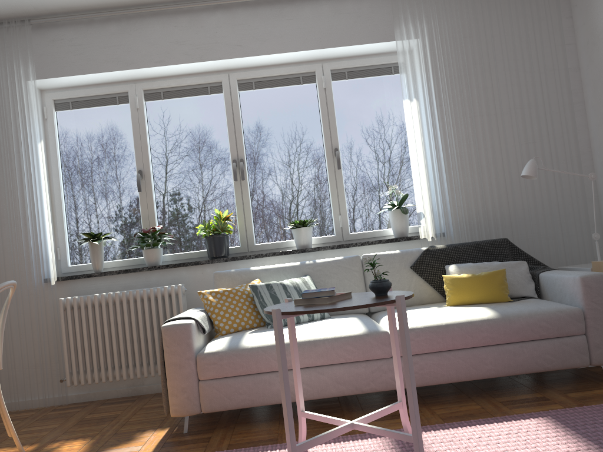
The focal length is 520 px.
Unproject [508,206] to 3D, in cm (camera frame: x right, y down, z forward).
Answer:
(154, -22, 389)

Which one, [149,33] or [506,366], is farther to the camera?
[149,33]

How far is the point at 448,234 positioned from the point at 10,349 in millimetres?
3329

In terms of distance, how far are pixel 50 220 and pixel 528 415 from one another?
3385mm

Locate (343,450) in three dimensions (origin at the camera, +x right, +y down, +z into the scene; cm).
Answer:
(18, 94, 227)

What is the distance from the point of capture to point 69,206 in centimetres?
419

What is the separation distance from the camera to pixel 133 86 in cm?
420

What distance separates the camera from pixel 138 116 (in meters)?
4.19

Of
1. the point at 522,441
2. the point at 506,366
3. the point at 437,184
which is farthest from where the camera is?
the point at 437,184

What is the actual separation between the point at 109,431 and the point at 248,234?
5.74 ft

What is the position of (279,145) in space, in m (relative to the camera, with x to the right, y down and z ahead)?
(-0.18, -0.73, 4.23)

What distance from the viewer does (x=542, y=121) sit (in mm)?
3951

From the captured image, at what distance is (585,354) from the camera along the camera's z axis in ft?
9.17

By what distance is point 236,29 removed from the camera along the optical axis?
13.2 ft

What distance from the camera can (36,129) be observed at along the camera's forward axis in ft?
12.7

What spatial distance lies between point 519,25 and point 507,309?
7.65 ft

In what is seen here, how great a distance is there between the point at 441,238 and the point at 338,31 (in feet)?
5.80

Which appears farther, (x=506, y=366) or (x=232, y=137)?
(x=232, y=137)

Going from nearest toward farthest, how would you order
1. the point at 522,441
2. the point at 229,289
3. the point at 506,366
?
the point at 522,441
the point at 506,366
the point at 229,289

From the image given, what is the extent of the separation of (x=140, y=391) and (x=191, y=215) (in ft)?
4.55

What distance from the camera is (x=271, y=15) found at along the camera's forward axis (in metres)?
4.02

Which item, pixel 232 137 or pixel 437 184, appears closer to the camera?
pixel 437 184

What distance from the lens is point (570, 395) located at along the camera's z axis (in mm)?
2692
